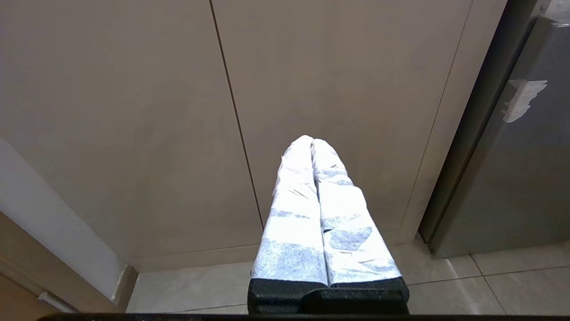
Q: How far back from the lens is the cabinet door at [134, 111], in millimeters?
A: 615 millimeters
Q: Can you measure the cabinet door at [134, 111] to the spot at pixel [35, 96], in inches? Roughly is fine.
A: 7 inches
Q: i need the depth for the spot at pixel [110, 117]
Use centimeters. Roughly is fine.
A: 62 centimeters
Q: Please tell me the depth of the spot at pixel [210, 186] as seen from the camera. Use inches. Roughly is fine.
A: 31 inches
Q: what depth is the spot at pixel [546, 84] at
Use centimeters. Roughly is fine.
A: 54 centimeters
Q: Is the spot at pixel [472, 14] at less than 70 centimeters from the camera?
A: yep
